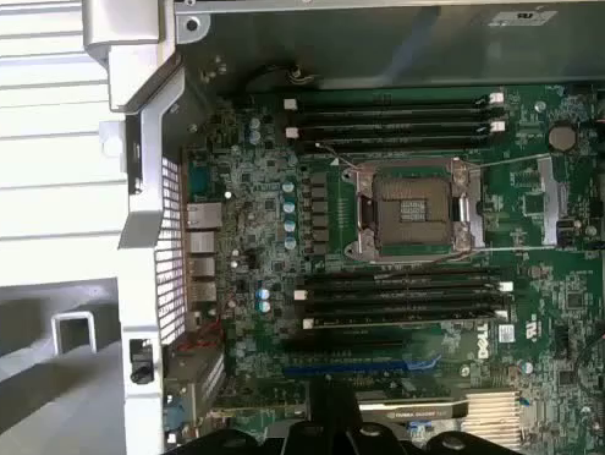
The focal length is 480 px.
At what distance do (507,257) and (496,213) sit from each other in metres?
0.034

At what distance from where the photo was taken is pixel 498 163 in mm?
359

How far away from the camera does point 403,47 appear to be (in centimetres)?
28.1

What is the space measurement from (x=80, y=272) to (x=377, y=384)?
0.240 metres

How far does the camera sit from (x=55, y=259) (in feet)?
1.216

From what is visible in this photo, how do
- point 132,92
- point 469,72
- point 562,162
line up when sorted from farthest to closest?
point 562,162, point 469,72, point 132,92

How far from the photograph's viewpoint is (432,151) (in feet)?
1.186

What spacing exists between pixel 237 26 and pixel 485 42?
146 millimetres

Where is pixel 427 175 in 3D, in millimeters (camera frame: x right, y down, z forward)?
(92, -38, 361)

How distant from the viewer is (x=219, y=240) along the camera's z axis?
0.347 metres

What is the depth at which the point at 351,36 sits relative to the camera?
0.835 feet

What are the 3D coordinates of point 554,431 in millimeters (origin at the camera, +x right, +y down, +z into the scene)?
(192, 155, 360)

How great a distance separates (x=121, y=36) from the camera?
0.684 ft

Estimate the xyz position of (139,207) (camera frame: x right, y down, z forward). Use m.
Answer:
(-0.075, -0.009, 0.221)

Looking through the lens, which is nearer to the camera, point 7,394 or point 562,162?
point 7,394

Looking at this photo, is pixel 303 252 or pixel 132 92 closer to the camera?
pixel 132 92

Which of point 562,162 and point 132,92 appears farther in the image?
point 562,162

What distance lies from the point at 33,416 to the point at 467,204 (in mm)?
367

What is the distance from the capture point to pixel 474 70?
334 mm

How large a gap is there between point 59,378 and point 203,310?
13.3 centimetres

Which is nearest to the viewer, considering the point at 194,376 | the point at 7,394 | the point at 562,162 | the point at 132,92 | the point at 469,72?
the point at 132,92

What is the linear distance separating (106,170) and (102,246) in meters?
0.059

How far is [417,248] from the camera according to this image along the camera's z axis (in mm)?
360
